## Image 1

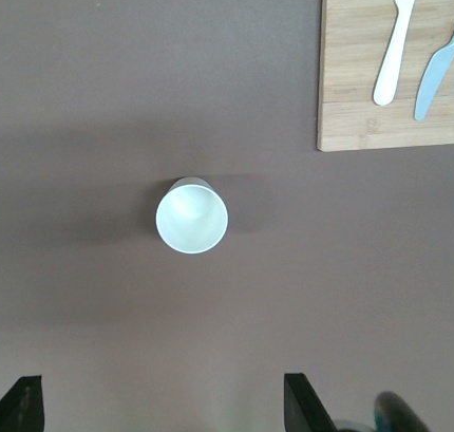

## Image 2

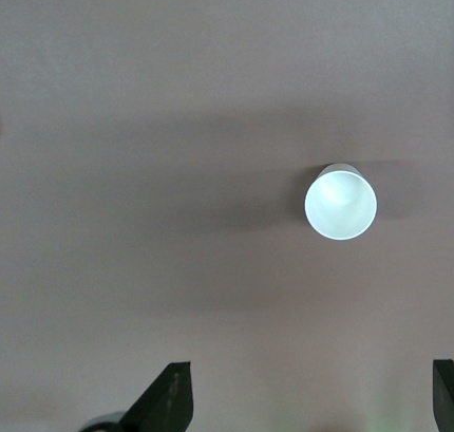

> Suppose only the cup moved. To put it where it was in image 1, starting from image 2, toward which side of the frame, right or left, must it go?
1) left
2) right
1
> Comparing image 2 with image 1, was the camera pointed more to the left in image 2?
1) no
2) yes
2
